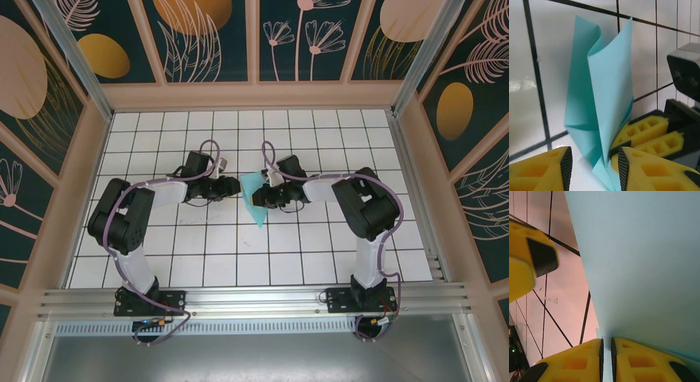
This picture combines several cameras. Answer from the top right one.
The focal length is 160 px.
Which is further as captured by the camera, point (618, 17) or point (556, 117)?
point (618, 17)

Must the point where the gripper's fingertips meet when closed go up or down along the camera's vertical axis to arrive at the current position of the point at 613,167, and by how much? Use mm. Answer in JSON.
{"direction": "down", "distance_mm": 31}

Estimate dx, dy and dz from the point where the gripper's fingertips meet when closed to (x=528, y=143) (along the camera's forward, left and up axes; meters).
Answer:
(0.008, 0.045, 0.002)

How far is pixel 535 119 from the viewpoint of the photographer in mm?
104

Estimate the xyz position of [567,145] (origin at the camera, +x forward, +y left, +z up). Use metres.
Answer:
(0.127, 0.031, -0.041)

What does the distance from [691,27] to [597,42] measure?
0.347 metres

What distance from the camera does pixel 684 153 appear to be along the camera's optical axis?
12.0 cm

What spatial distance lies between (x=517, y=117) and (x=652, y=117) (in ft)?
0.413

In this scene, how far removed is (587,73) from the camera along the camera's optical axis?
13.9cm

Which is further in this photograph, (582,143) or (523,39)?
(582,143)

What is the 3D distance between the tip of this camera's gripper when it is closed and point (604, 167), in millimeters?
64

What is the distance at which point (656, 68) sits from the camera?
0.254m

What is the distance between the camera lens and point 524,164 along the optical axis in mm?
66

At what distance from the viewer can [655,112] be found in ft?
0.559

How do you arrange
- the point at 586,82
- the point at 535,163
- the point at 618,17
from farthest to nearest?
the point at 618,17 > the point at 586,82 > the point at 535,163

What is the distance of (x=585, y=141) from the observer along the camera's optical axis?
14.3 cm

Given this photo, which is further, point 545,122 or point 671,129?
point 671,129

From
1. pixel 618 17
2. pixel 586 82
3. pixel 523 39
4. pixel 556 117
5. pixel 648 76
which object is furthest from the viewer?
pixel 648 76

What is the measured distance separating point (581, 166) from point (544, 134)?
0.053 metres

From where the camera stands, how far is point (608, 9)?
0.507ft

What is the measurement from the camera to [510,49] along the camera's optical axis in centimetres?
8.9

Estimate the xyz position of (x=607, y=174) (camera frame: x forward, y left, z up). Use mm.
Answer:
(156, -3, -79)

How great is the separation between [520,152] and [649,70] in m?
0.197

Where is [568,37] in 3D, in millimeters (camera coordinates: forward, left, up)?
(120, 28, 45)

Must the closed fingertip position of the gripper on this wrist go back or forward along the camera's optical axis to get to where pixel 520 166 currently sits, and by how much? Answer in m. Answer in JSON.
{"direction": "back", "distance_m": 0.030}

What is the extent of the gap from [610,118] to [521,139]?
0.083 meters

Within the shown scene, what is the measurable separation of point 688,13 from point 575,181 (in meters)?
0.406
